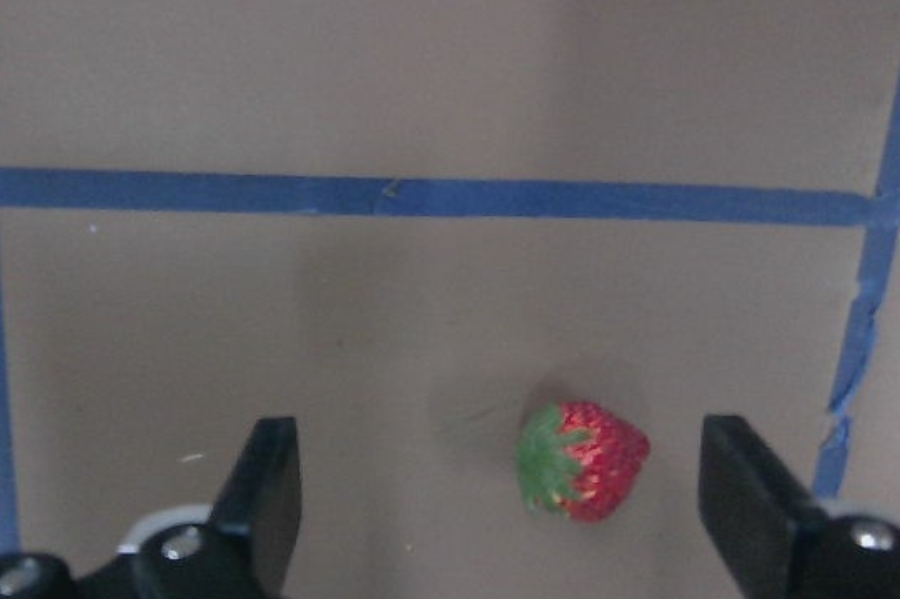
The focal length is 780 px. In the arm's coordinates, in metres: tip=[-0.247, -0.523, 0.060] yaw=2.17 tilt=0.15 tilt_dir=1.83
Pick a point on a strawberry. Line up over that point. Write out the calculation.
Strawberry: pixel (583, 455)
Going straight down, the gripper lands at: (460, 351)
Offset right in the picture ≈ 0.028 m
Offset up in the picture ≈ -0.021 m
Picture right, in the arm's axes = (cos(yaw), sin(yaw)) = (cos(2.17), sin(2.17)) = (-0.564, 0.826)
Picture up, in the arm's axes = (-sin(yaw), cos(yaw)) = (-0.826, -0.564)
Move = offset right × picture right + offset up × picture up = 0.028 × (-0.564, 0.826) + (-0.021) × (-0.826, -0.564) = (0.002, 0.035) m
Target = tip + move = (-0.247, -0.523) + (0.002, 0.035) = (-0.245, -0.488) m
Length of the move = √(0.002² + 0.035²) = 0.035 m
Lined up already (within 0.02 m)? 0.035 ≥ 0.02, so no
